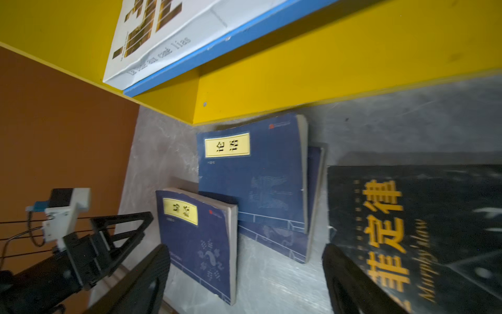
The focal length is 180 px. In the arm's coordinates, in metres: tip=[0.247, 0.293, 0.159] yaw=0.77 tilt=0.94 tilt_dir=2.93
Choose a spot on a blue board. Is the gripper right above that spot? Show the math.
Blue board: at (290, 11)
Spot straight below the gripper: (318, 225)
Gap right in the image ≈ 0.034 m (as if seen from straight overhead; perspective puts the point's pixel left of the landing spot)
Gap up in the image ≈ 0.140 m
Image right, in the arm's axes = (cos(yaw), sin(yaw)) = (cos(0.77), sin(0.77)) = (0.718, 0.696)
Image up, in the arm's axes = (-sin(yaw), cos(yaw)) = (-0.696, 0.718)
Move = gap right · image right + gap up · image up = 0.034 · (0.718, 0.696) + 0.140 · (-0.696, 0.718) = (-0.073, 0.124) m
Target = tip + move = (0.247, 0.293) + (-0.073, 0.124) = (0.174, 0.417) m
Length of the move = √((-0.073)² + 0.124²) = 0.144 m
Lined up (within 0.02 m)? 0.144 ≥ 0.02, so no
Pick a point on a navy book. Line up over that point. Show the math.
Navy book: at (253, 156)
Spot straight below the gripper: (318, 225)
Gap right in the image ≈ -0.073 m
Gap up in the image ≈ 0.084 m
Image right, in the arm's axes = (cos(yaw), sin(yaw)) = (cos(0.77), sin(0.77)) = (0.718, 0.696)
Image up, in the arm's axes = (-sin(yaw), cos(yaw)) = (-0.696, 0.718)
Move = gap right · image right + gap up · image up = -0.073 · (0.718, 0.696) + 0.084 · (-0.696, 0.718) = (-0.111, 0.010) m
Target = tip + move = (0.247, 0.293) + (-0.111, 0.010) = (0.136, 0.303) m
Length of the move = √((-0.111)² + 0.010²) = 0.111 m
Already lined up (within 0.02 m)? 0.111 ≥ 0.02, so no
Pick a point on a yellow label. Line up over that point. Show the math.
Yellow label: at (234, 145)
Spot straight below the gripper: (318, 225)
Gap right in the image ≈ -0.108 m
Gap up in the image ≈ 0.107 m
Image right, in the arm's axes = (cos(yaw), sin(yaw)) = (cos(0.77), sin(0.77)) = (0.718, 0.696)
Image up, in the arm's axes = (-sin(yaw), cos(yaw)) = (-0.696, 0.718)
Move = gap right · image right + gap up · image up = -0.108 · (0.718, 0.696) + 0.107 · (-0.696, 0.718) = (-0.152, 0.002) m
Target = tip + move = (0.247, 0.293) + (-0.152, 0.002) = (0.095, 0.295) m
Length of the move = √((-0.152)² + 0.002²) = 0.152 m
Already lined up (within 0.02 m)? 0.152 ≥ 0.02, so no
